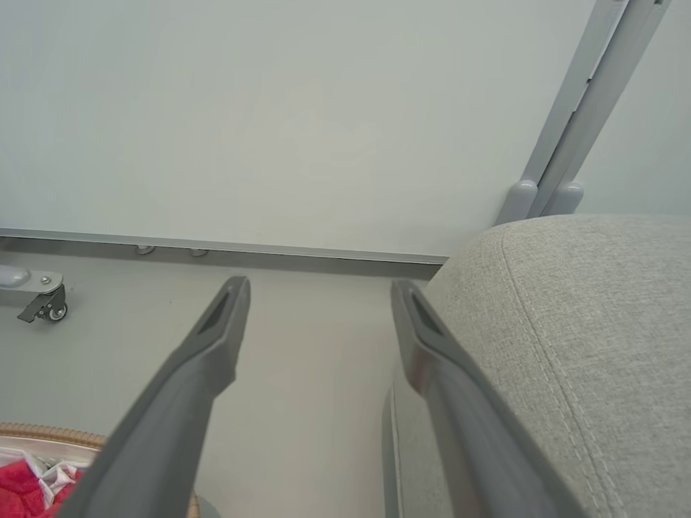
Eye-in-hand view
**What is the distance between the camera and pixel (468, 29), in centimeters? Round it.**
41 cm.

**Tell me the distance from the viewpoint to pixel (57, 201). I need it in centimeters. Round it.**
55 cm.

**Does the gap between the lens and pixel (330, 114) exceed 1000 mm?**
No.

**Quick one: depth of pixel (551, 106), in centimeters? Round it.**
47 cm.

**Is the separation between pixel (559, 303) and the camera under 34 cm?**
Yes.

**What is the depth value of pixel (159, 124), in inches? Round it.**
19 in.

